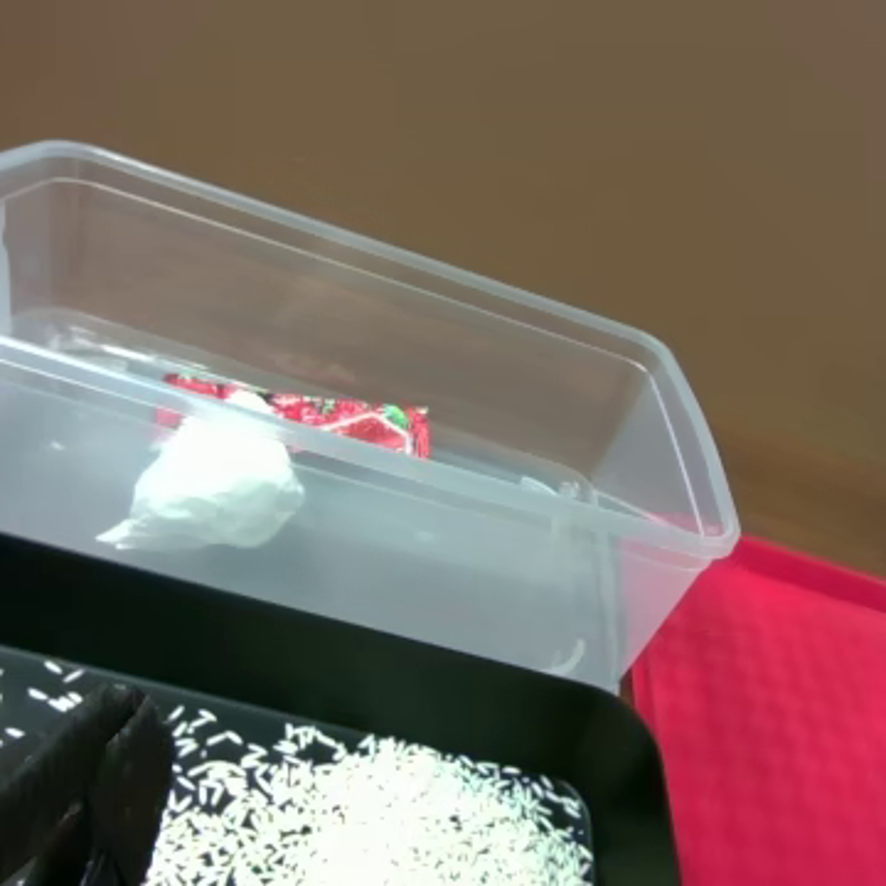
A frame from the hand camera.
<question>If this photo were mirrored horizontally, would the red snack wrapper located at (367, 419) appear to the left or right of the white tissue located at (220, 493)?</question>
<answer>Left</answer>
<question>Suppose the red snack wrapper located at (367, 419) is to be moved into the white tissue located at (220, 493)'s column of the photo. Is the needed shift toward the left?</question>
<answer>Yes</answer>
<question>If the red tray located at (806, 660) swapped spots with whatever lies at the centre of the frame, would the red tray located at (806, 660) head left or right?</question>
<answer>Left</answer>
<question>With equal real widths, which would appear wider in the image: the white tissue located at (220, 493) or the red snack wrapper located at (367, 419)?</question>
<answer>The white tissue</answer>
